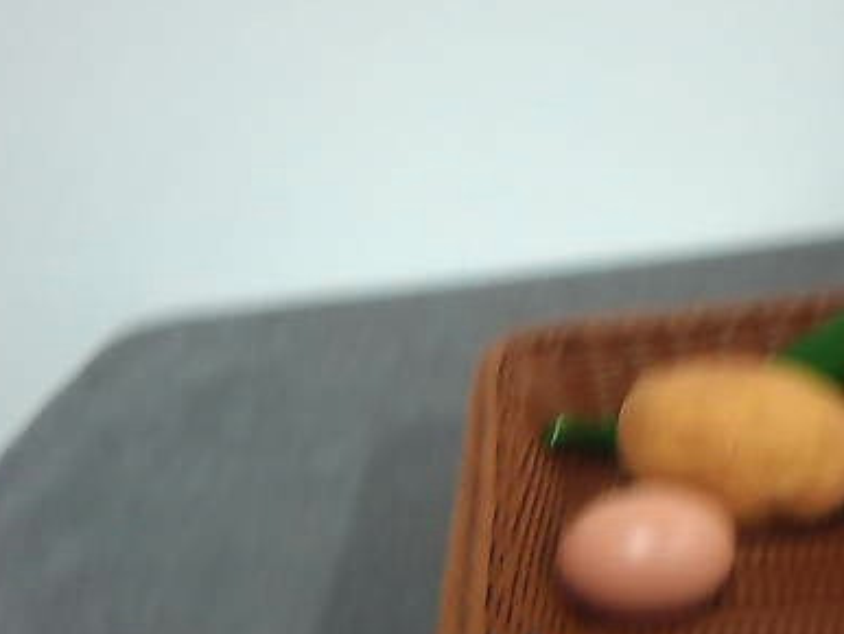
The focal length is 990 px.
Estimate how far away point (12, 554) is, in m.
0.46
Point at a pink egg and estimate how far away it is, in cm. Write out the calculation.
Location: (650, 545)
Endpoints: (558, 550), (733, 550)
Apparent span = 733 − 558 = 175 px
Real span ≈ 5.8 cm
Depth = focal length × real span / apparent span = 990 × 5.8 / 175 = 32.8 cm
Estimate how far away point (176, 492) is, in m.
0.49
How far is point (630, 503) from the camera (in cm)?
33.0
